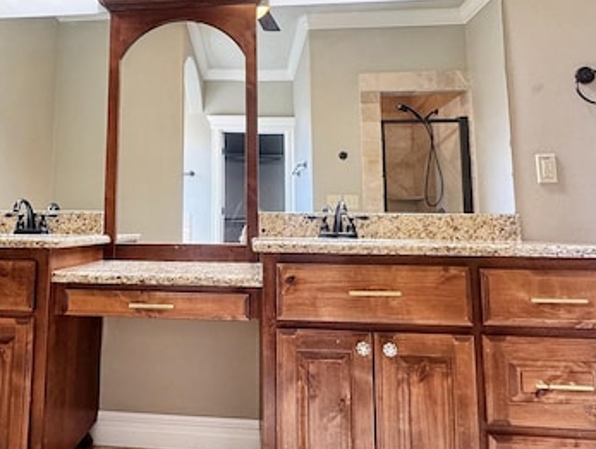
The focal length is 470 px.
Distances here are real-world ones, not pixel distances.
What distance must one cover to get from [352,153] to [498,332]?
33.3 inches

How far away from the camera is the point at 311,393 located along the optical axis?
137cm

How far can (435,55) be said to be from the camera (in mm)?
1989

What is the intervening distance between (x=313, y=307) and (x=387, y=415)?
0.34 metres

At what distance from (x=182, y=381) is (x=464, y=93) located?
1604mm

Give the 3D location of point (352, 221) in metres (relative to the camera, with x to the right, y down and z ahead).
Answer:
(0.19, -0.02, 1.92)

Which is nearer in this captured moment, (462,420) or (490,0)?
(462,420)

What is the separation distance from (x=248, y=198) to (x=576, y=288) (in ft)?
3.44

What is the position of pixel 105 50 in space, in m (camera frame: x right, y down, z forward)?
(-0.82, -0.74, 1.83)

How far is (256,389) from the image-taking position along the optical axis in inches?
76.0

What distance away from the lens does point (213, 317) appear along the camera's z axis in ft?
4.59

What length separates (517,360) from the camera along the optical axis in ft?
4.66

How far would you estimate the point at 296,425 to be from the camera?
4.48 ft

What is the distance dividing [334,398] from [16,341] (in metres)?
0.92

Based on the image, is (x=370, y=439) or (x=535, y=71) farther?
(x=535, y=71)

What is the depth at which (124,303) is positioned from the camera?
1377 mm

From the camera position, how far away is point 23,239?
4.16 feet

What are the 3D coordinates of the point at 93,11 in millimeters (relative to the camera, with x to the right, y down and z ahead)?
(-874, -915, 1822)

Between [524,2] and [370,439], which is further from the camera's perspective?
[524,2]

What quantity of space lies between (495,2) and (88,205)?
5.93ft

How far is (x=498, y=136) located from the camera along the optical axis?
1982mm
